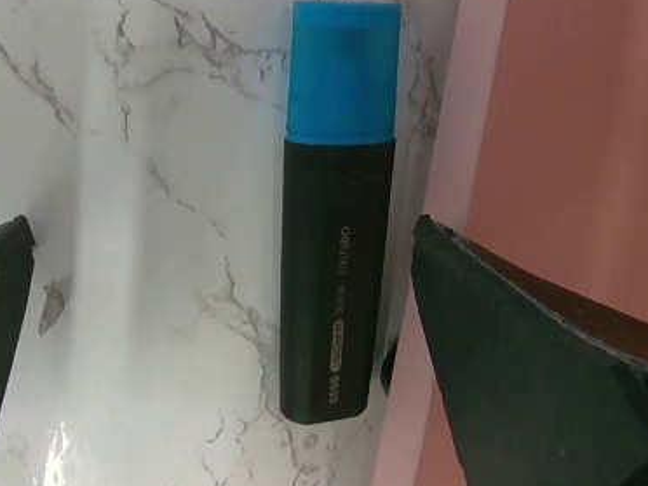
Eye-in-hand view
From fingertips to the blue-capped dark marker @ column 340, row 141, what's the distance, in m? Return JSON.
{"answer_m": 0.035}
